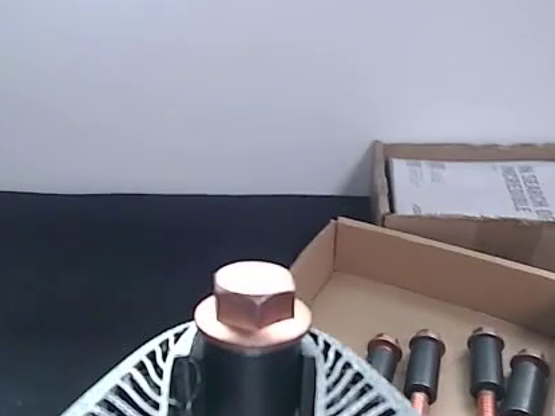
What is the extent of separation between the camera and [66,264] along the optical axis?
0.470m

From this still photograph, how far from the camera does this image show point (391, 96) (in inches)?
18.48

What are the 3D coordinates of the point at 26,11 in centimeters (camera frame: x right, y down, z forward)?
(-17.9, -13.9, 43.8)

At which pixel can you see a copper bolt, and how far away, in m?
(254, 300), 0.114 m

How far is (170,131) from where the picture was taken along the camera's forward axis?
0.487 m

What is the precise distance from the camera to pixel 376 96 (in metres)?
0.470

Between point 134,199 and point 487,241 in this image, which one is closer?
point 487,241

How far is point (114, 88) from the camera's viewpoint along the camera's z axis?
46.8cm

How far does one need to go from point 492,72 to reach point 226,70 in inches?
7.73

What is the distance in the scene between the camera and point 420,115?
47.7 cm

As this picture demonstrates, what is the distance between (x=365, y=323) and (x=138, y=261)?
0.614ft

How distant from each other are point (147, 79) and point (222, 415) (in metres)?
0.380

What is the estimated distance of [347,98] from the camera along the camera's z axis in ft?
1.542

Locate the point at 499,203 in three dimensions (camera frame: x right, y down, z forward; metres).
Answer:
(0.159, -0.003, 0.439)

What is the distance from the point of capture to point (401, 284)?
40.6cm

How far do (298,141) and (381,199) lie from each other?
9.4 cm

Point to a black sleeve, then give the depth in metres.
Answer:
(248, 415), 0.118 metres

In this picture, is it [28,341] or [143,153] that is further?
[143,153]
